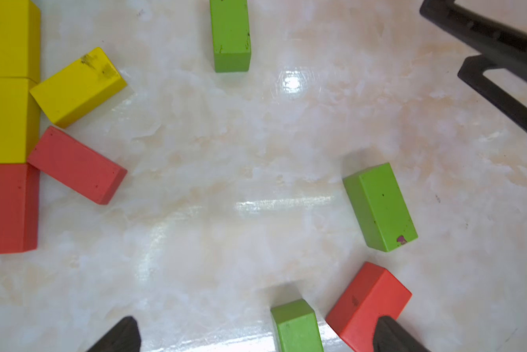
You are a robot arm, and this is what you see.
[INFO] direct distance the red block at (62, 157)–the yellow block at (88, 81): 5.7 cm
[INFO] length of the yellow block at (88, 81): 6.0 cm
